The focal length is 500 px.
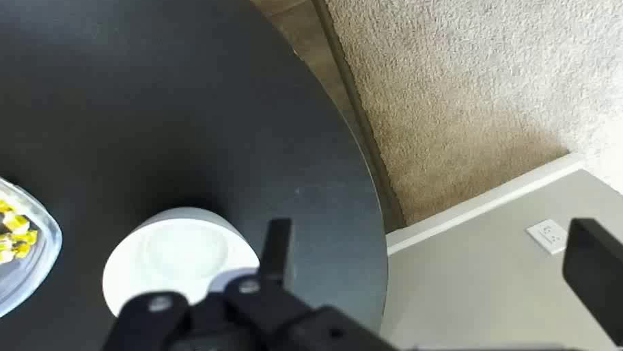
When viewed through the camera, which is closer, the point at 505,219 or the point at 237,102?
the point at 237,102

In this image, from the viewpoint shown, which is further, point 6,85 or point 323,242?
point 323,242

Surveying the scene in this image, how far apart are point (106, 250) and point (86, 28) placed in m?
0.251

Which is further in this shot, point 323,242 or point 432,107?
point 432,107

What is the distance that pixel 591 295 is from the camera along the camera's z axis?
0.139m

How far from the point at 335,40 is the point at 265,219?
0.626 m

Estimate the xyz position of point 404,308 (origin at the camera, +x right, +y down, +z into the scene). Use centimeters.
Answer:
(21.3, 30.3, 112.3)

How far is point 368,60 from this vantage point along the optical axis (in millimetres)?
1145

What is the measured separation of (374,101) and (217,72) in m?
0.702

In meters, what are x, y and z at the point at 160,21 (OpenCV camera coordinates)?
(-0.146, -0.149, 0.503)

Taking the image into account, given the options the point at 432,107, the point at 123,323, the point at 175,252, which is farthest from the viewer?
the point at 432,107

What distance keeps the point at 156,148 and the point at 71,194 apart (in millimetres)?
106

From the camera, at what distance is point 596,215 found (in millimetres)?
1123

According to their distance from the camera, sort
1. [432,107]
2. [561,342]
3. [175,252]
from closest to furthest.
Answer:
[175,252], [561,342], [432,107]

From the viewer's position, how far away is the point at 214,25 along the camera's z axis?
20.08 inches

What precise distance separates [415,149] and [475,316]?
43.5cm

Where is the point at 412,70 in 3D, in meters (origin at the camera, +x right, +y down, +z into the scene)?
(0.238, -0.245, 1.168)

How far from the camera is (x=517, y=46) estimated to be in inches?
46.43

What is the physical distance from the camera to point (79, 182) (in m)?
0.559

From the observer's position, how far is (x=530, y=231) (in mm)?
1161

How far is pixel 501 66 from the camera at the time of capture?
119.4cm

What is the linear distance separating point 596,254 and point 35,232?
58.0 centimetres

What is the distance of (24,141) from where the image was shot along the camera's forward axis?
532 mm
